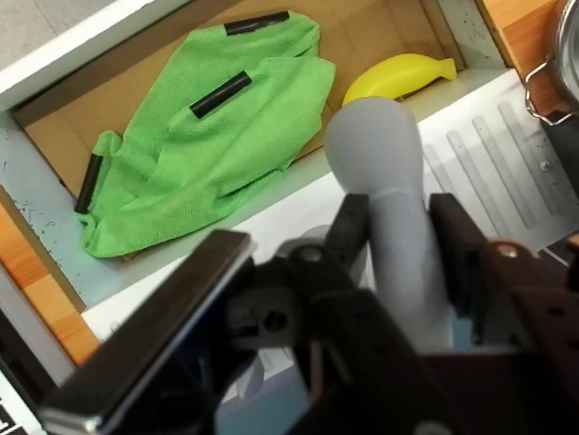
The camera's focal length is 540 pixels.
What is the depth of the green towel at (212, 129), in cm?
41.7
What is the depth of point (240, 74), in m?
0.403
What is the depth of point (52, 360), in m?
0.356
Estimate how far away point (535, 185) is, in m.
0.354
